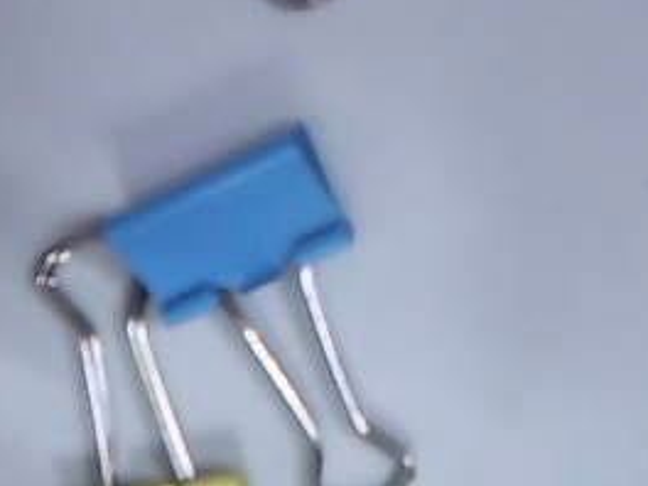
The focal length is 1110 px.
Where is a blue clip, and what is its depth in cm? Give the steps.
Location: (258, 212)
Opposite edges: (135, 276), (327, 183)
Apparent size = sqrt((327 - 135)**2 + (276 - 183)**2) = 213 px
True size ~ 2.6 cm
Depth = focal length * true size / apparent size = 1110 * 2.6 / 213 = 13.5 cm
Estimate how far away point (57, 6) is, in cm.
13.5
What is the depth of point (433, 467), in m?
0.142
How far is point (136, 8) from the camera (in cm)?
13.4
